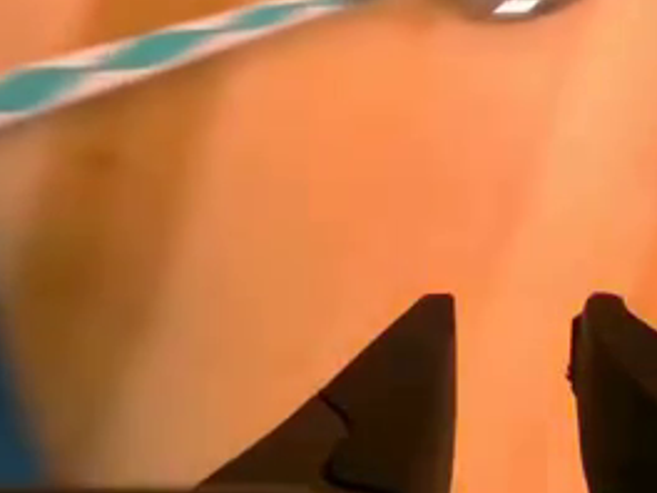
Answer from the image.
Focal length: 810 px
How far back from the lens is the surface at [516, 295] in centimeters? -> 24.3 cm
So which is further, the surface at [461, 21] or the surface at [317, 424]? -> The surface at [461, 21]
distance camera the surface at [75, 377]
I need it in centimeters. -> 24.6 cm
